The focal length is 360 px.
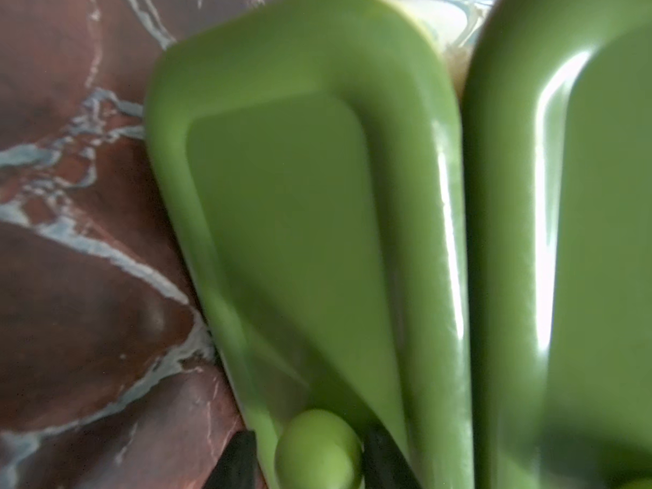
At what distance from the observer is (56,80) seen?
0.245 ft

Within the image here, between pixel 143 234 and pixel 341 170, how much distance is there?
6.0 centimetres

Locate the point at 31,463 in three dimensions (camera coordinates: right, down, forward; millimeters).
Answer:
(-62, 43, 74)

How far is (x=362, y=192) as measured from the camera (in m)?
0.066

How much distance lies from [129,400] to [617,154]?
0.113m

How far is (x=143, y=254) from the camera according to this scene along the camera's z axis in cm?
9.5

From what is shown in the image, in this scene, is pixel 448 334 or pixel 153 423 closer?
pixel 448 334

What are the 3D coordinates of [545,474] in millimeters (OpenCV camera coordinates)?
(49, 48, 84)

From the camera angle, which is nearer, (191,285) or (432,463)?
(432,463)

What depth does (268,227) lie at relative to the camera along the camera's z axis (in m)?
0.077

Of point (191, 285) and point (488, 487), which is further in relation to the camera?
point (191, 285)

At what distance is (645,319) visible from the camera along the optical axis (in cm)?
6.3

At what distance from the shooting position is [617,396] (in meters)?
0.072

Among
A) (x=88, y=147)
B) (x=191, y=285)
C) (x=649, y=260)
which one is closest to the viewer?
(x=649, y=260)

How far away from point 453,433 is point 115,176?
0.317ft

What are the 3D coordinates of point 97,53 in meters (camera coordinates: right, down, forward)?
(-0.054, -0.042, 0.082)

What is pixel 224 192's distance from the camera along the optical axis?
0.252 feet

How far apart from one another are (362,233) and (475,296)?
24mm

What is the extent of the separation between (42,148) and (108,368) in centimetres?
5.0

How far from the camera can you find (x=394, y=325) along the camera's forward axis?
75 mm

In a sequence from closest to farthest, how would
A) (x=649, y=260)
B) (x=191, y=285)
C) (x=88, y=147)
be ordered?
(x=649, y=260)
(x=88, y=147)
(x=191, y=285)

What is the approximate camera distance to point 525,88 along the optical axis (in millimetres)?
51

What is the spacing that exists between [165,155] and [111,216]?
0.024m
